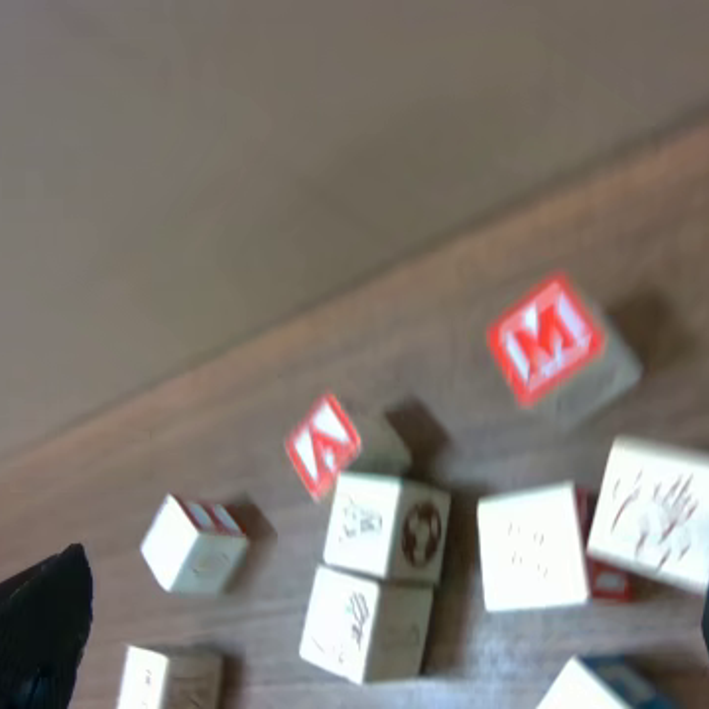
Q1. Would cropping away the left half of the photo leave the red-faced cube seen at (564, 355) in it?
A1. yes

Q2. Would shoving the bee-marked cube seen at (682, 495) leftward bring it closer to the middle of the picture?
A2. yes

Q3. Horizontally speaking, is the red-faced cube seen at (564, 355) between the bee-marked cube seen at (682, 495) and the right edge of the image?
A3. no

